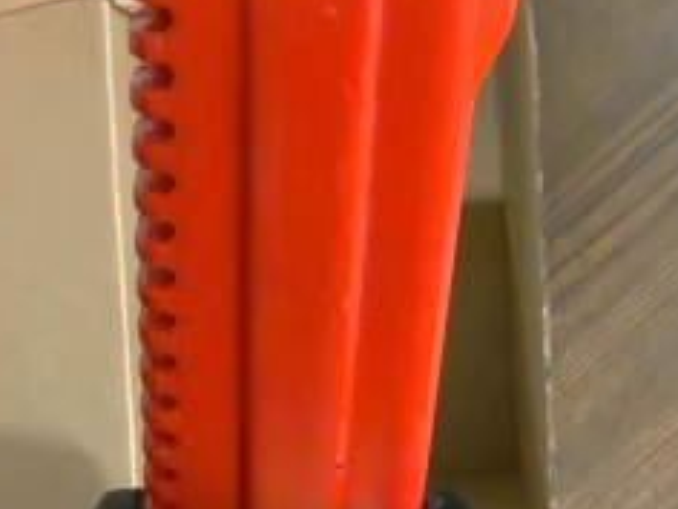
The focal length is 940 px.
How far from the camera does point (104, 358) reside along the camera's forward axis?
0.996 feet

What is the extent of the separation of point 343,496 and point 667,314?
333 millimetres

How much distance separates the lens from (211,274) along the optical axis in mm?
69

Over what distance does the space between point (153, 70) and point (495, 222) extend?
0.330 meters

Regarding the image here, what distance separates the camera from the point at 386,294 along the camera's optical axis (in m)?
0.070

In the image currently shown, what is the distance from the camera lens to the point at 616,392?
0.388 metres

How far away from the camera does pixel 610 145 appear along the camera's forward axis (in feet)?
1.252

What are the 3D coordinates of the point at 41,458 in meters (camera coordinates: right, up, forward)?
(-0.103, -0.070, 0.320)

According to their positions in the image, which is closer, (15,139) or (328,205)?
(328,205)

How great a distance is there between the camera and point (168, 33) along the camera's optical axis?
0.202ft

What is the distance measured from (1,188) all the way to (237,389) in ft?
0.894

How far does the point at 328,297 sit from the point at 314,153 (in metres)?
0.011

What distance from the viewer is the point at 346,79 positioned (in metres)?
0.062

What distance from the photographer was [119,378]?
0.990 feet

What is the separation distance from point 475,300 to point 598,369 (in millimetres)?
57

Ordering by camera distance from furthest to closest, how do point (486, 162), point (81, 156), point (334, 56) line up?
point (486, 162)
point (81, 156)
point (334, 56)

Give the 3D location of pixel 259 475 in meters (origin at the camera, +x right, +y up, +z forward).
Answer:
(-0.007, -0.018, 0.077)

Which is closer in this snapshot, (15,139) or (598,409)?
(15,139)

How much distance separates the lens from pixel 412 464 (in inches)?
3.05

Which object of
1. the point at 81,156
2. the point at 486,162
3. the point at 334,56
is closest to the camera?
the point at 334,56

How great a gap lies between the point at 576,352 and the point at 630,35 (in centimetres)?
13.0

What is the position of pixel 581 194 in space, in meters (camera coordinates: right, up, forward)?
(0.098, 0.025, 0.384)

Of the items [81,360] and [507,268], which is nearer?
[81,360]
